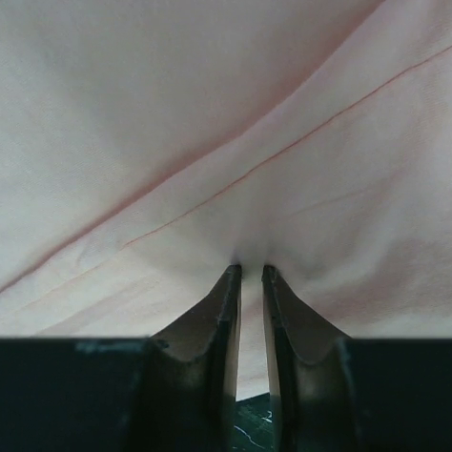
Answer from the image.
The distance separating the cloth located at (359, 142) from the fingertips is 7 cm.
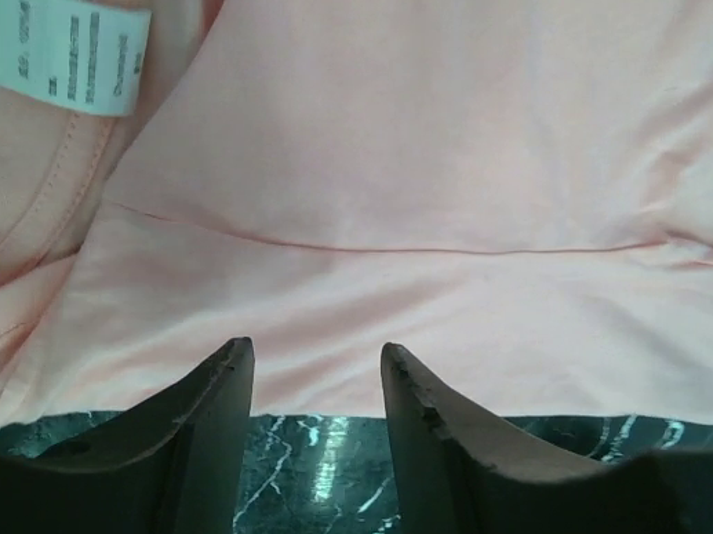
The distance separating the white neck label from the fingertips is 10 cm.
